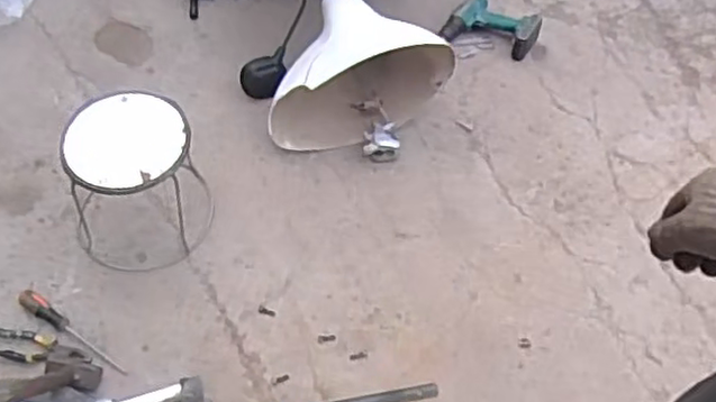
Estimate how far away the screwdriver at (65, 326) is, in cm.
132.7
